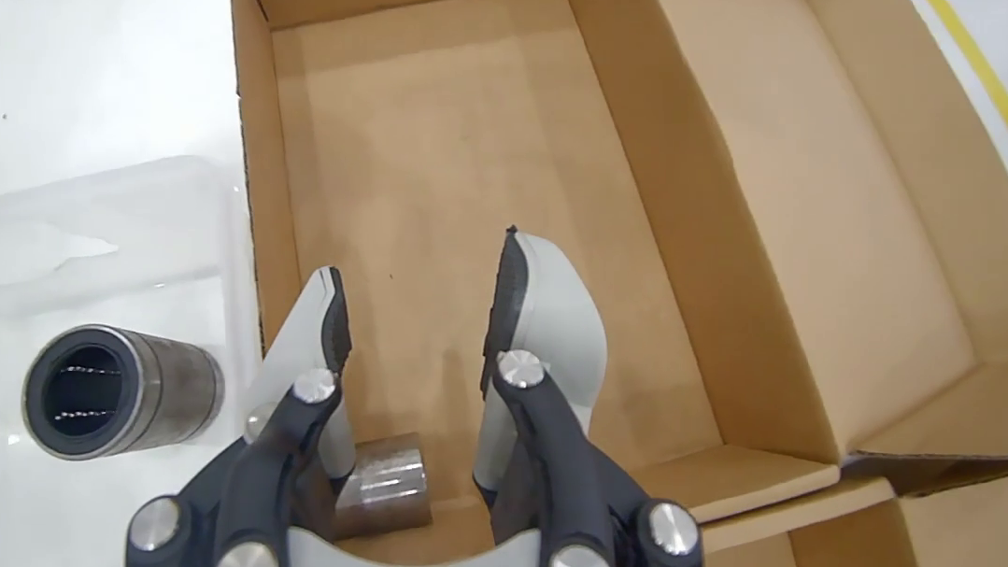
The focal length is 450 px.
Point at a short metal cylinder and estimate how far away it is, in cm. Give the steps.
Location: (389, 482)
Edges: (373, 442), (384, 532)
Span in pixels = √((384 - 373)² + (532 - 442)²) = 91 px
Physical span ≈ 3.7 cm
Depth = focal length × physical span / span in pixels = 450 × 3.7 / 91 = 18.3 cm
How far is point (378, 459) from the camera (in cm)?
19.2
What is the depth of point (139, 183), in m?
0.159
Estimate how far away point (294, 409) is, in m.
0.083
